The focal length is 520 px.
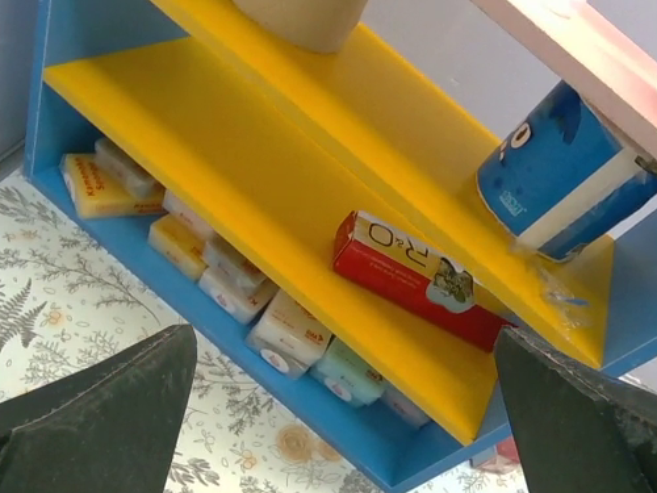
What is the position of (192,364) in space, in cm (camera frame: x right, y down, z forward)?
(-3.9, 3.4, 14.9)

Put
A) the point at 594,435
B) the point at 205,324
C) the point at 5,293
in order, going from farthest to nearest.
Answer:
1. the point at 205,324
2. the point at 5,293
3. the point at 594,435

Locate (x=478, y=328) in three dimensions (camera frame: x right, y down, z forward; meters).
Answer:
(0.142, 0.077, 0.477)

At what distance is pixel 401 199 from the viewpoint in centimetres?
35.0

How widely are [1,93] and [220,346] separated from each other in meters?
0.32

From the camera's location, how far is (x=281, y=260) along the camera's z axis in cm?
44.5

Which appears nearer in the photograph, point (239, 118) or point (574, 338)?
point (574, 338)

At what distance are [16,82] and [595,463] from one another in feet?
1.93

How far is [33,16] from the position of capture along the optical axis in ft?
1.60

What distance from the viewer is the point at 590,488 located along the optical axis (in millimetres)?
88

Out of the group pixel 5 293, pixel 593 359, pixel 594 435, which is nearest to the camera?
pixel 594 435

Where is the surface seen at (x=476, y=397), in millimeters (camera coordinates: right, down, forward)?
(133, 135, 449)

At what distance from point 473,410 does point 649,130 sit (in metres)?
0.27

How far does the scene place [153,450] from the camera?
0.12 metres

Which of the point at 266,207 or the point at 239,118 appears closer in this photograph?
the point at 266,207

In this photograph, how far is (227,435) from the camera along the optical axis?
1.548 ft

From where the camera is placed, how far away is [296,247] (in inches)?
18.19

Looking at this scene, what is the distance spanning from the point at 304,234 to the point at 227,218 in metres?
0.07

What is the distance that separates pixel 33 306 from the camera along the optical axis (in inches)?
18.38

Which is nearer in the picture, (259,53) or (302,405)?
(259,53)

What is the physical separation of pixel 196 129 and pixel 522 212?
1.004ft

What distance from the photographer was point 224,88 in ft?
1.83

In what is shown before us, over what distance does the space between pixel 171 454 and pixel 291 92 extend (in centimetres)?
28.2
